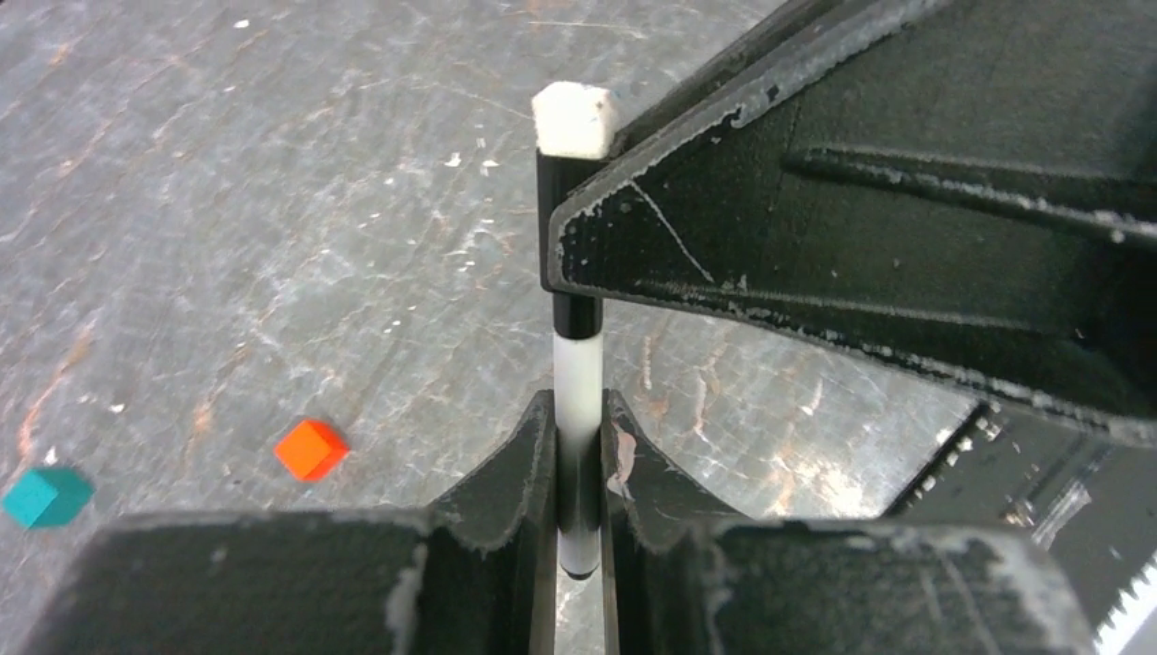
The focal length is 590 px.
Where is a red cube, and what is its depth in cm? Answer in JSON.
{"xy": [309, 448], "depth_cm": 33.7}
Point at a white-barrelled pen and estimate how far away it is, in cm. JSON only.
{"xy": [579, 382], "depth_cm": 10.8}
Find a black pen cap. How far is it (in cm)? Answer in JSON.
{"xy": [568, 311], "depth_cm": 10.0}
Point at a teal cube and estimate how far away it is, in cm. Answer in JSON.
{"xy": [45, 497], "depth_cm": 33.5}
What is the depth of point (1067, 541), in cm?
33.2
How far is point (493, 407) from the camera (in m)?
0.363
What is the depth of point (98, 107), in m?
0.422
